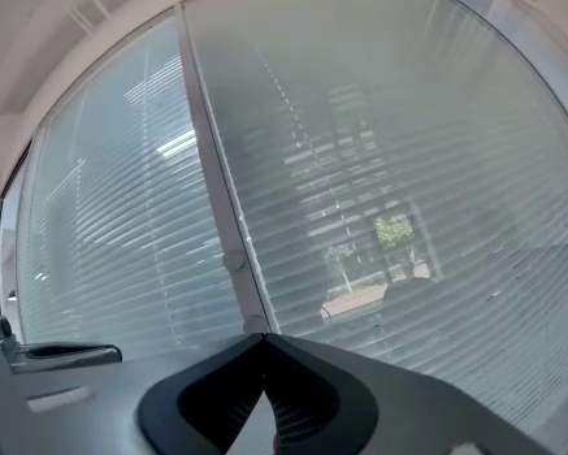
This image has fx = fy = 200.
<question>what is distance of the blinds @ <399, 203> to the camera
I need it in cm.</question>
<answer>23.5cm</answer>
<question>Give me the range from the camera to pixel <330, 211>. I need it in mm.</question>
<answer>245mm</answer>
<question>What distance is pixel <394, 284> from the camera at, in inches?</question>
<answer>8.5in</answer>
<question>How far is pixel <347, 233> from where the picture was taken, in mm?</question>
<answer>237mm</answer>
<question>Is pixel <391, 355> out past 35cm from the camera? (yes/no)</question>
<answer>no</answer>
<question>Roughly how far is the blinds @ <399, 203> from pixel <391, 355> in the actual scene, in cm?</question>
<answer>19.1cm</answer>
